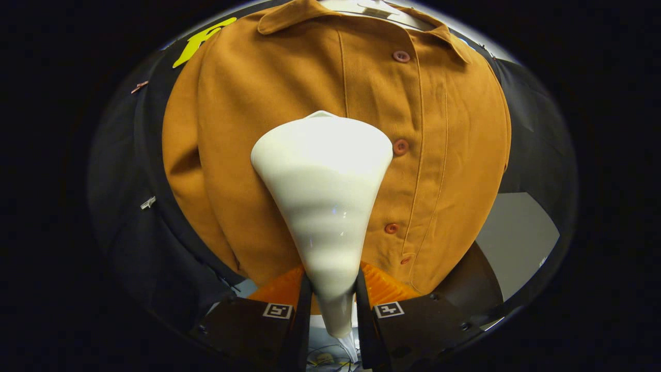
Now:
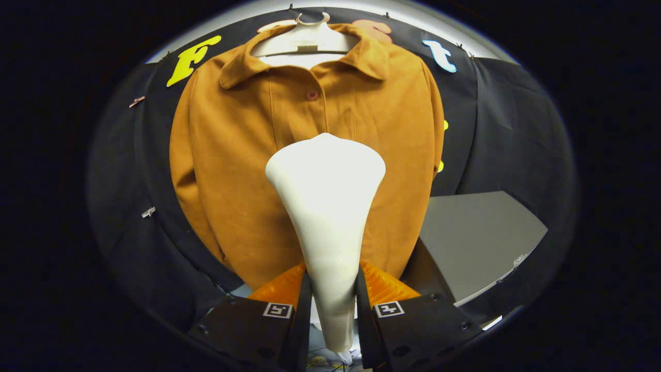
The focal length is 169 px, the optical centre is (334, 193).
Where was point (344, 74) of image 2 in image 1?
[433, 46]
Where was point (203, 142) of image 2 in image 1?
[219, 102]
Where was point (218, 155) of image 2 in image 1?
[243, 122]
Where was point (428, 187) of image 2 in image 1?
[497, 186]
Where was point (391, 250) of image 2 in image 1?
[447, 254]
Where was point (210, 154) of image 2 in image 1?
[229, 120]
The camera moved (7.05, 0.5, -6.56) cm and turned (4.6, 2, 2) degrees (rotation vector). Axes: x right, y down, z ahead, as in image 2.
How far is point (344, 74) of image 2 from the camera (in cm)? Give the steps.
In image 1: (433, 46)
Lens distortion: too large to triangulate
Depth by eye: about 14.6 cm
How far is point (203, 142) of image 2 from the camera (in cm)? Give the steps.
In image 1: (219, 102)
Lens distortion: too large to triangulate
Depth by eye: about 15.4 cm
